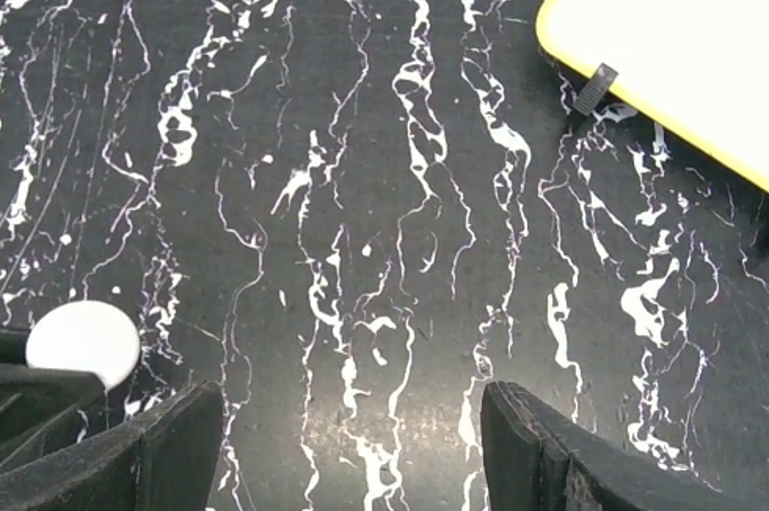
sideways alignment to the white disc: left by 13.0 cm
forward gripper travel left to the white disc: 9.9 cm
